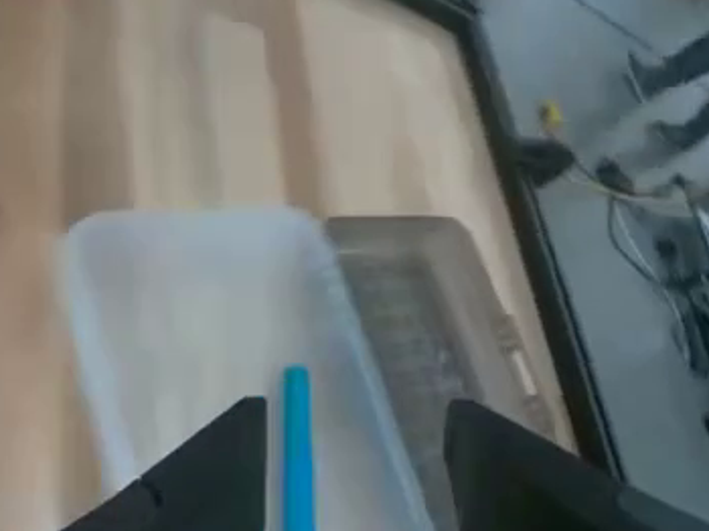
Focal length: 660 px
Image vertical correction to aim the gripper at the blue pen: down
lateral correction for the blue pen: left
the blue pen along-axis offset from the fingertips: 17.2 centimeters
